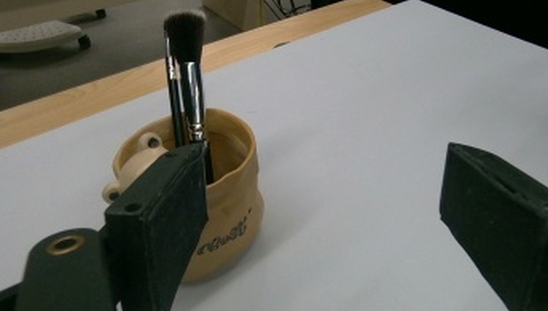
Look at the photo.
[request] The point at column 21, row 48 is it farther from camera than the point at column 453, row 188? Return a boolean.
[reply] true
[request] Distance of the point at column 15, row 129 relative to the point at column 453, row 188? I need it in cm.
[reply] 40.8 cm or so.
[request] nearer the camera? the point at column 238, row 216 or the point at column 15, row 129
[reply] The point at column 238, row 216 is closer.
